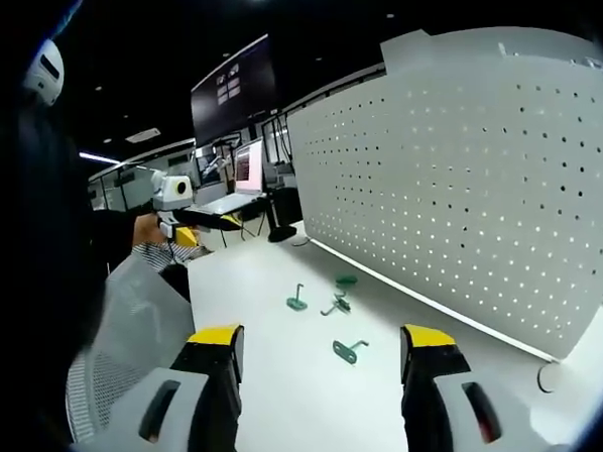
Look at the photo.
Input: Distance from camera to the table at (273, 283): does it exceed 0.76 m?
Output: No.
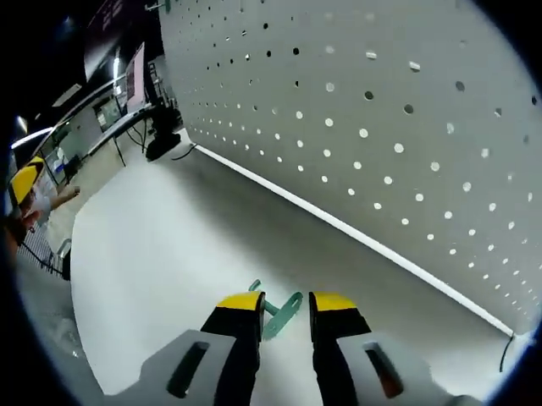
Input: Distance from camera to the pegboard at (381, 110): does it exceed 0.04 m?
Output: Yes.
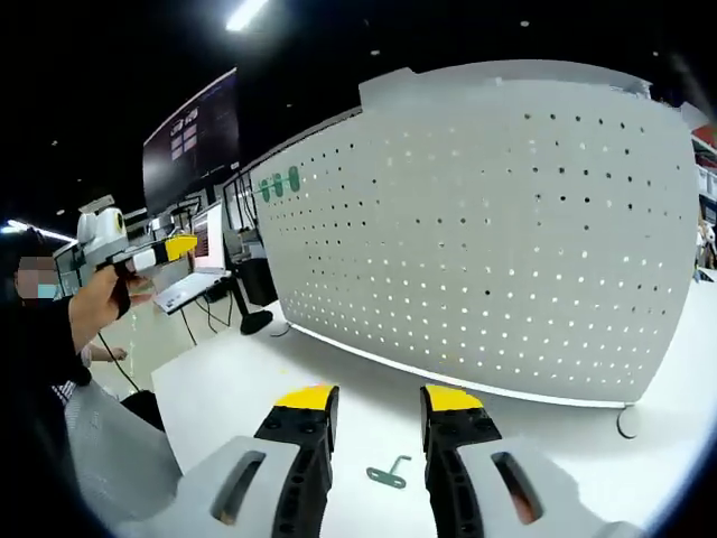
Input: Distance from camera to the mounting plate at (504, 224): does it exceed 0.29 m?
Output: No.
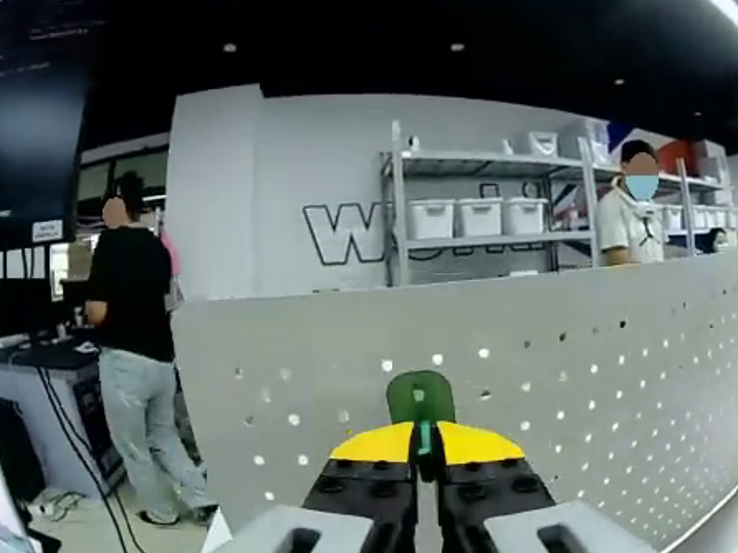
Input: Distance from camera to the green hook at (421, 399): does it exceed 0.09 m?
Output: Yes.
